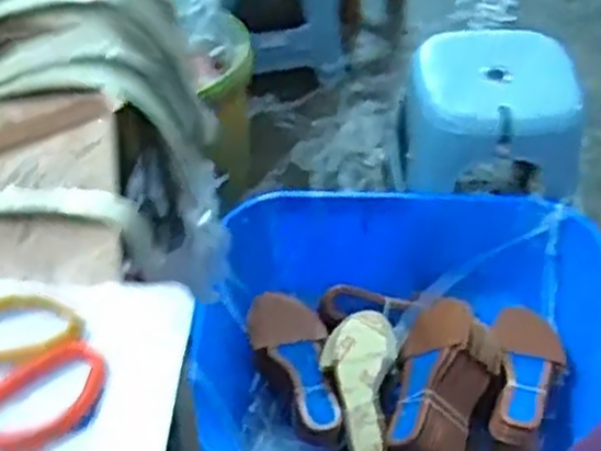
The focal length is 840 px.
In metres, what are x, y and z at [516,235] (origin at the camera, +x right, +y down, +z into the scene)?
(0.333, 0.018, 1.295)

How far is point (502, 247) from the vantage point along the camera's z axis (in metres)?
1.303

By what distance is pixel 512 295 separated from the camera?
1380 mm

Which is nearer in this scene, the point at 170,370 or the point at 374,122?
the point at 170,370

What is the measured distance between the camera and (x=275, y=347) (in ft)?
3.925

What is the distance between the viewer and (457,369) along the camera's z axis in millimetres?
1094

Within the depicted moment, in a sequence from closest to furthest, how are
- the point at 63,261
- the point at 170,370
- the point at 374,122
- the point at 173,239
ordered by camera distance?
the point at 170,370 → the point at 63,261 → the point at 173,239 → the point at 374,122

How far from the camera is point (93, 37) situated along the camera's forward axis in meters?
0.717

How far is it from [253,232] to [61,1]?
0.619 m

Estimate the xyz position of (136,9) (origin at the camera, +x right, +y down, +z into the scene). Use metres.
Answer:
(-0.143, -0.186, 0.762)

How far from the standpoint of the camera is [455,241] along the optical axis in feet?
4.307

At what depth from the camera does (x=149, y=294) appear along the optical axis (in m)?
0.507

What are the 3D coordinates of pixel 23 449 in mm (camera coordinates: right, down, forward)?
(-153, 124, 451)

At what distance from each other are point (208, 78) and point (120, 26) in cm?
73.9

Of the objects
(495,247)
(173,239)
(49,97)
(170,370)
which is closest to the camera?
(170,370)

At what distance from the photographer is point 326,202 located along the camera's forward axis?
4.334 feet

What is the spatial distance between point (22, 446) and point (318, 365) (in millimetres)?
753

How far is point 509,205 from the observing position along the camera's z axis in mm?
1303

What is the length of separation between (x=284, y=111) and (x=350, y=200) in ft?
1.545

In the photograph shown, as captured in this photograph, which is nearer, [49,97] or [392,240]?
[49,97]

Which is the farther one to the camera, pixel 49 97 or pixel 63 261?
pixel 49 97

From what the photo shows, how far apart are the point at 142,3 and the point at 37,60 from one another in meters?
0.127

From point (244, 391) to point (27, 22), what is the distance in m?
0.715
